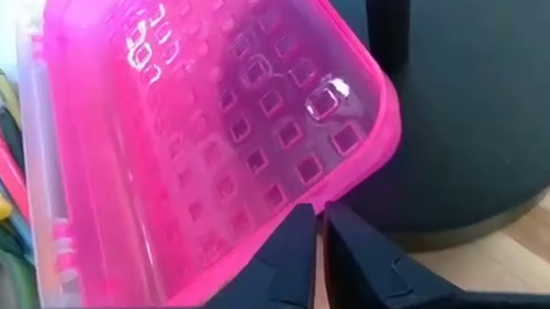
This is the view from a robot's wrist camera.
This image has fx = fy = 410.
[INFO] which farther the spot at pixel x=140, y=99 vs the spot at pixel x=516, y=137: The spot at pixel x=140, y=99
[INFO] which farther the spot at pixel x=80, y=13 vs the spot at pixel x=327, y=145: The spot at pixel x=80, y=13
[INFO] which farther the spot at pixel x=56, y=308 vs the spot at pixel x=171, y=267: The spot at pixel x=171, y=267
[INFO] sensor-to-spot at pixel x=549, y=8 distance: 6.5 inches
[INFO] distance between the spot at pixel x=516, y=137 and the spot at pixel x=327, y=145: 2.6 inches
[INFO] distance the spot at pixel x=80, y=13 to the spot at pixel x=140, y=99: 2.9 inches
